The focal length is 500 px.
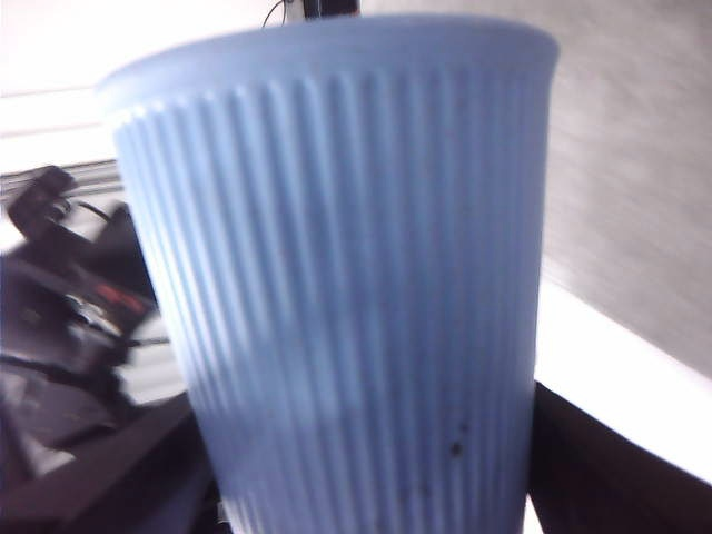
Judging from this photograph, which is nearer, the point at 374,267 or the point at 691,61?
the point at 374,267

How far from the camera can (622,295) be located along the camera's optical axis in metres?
0.295

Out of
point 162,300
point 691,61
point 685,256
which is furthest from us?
point 685,256

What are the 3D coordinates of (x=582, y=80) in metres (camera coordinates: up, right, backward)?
(0.107, 0.126, -0.294)

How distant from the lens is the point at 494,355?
0.081 m

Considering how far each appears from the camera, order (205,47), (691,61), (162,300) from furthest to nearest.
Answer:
(691,61) > (162,300) > (205,47)

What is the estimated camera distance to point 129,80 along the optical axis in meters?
0.066

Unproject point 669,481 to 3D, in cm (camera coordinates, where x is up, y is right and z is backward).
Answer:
(-3.3, 4.6, -7.6)

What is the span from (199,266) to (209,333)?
0.036 ft

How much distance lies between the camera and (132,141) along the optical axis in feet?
0.231

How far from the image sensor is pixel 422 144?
65 millimetres

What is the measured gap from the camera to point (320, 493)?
0.081m

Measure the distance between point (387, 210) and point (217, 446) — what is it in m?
0.054

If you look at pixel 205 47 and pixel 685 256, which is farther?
pixel 685 256

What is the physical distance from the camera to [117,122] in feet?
0.234

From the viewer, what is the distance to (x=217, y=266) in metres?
0.071

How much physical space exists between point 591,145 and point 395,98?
272 millimetres

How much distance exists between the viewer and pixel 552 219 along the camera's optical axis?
347mm

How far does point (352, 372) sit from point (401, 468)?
19 mm

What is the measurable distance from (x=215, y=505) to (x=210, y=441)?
0.050 metres

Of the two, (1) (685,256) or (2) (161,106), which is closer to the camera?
(2) (161,106)

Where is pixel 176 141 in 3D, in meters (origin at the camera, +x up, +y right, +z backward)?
(0.016, -0.025, -0.066)

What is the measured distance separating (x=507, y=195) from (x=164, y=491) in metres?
0.079
